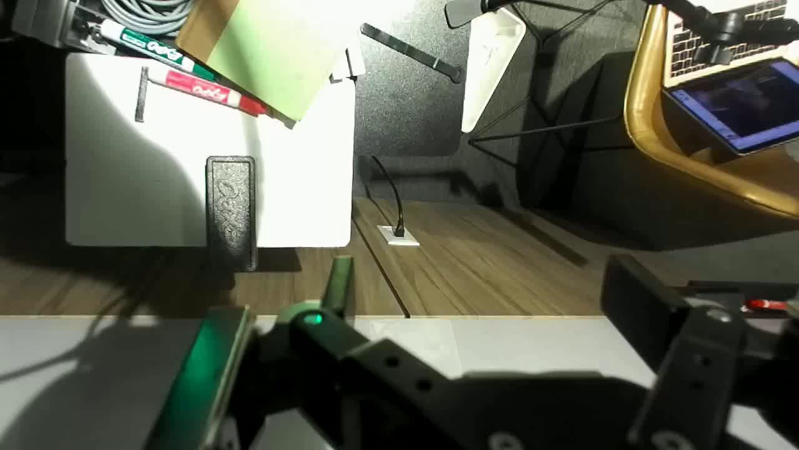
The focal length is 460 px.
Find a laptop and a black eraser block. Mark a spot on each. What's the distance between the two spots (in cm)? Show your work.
Laptop: pixel (743, 100), depth ≈ 78.1 cm
Black eraser block: pixel (231, 209), depth ≈ 49.3 cm
Offset across the image ≈ 79.3 cm
Depth offset = 78.1 − 49.3 = 28.8 cm
Distance = √(offset across the image² + depth offset²) = √(79.3² + 28.8²) = 84.4 cm
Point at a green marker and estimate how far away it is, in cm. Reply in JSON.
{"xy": [150, 47], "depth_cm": 46.8}
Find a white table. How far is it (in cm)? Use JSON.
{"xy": [306, 188], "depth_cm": 52.4}
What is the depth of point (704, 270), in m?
1.16
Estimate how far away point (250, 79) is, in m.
0.47
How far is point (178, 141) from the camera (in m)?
0.49
